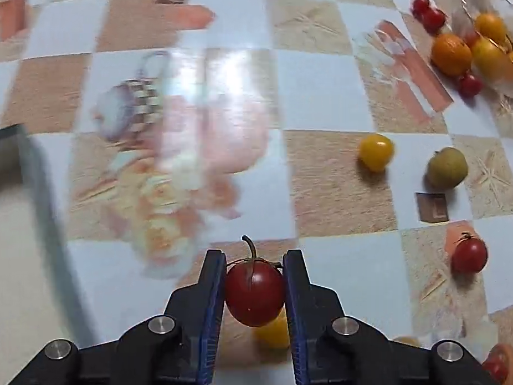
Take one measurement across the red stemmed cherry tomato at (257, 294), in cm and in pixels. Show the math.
Actual span ≈ 2.4 cm
Edge pixels: (229, 265), (278, 315)
Span in pixels = √((278 - 229)² + (315 - 265)²) = 70 px
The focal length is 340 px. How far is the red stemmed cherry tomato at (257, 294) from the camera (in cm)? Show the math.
Distance = focal length × actual span / span in pixels = 340 × 2.4 / 70 = 11.7 cm
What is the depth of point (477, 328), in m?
0.17
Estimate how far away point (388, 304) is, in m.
0.17
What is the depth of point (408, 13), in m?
0.28
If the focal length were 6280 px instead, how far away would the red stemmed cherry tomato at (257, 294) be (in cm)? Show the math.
Distance = focal length × actual span / span in pixels = 6280 × 2.4 / 70 = 215.3 cm
